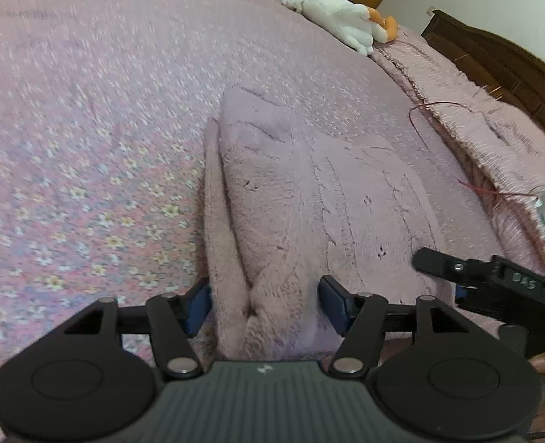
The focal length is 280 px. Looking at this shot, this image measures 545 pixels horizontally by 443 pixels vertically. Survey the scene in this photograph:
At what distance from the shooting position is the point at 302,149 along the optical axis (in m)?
0.206

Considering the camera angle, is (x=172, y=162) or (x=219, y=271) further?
(x=172, y=162)

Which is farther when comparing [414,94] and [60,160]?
[414,94]

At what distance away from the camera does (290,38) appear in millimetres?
580

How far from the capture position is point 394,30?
0.990 meters

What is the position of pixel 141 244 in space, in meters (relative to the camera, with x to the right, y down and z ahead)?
(-0.082, 0.015, 0.166)

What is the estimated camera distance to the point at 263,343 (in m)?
0.123

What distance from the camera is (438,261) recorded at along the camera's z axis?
0.197m

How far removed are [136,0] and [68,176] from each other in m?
0.488

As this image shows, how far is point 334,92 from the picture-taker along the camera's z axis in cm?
46.9

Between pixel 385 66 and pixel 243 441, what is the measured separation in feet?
3.818

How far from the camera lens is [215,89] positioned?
298mm

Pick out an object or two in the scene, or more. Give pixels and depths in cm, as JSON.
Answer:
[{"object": "plush toy", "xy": [337, 18], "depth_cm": 87.2}, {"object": "bunched pink knitted garment", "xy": [299, 208], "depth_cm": 16.7}, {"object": "floral bed", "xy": [70, 169], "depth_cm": 16.3}]

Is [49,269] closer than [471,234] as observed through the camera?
Yes

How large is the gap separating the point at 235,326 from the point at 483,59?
1.901 m

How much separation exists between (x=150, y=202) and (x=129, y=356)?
0.143m

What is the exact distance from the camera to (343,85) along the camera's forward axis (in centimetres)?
51.7

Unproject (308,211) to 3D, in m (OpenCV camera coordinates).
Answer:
(0.022, -0.006, 0.171)
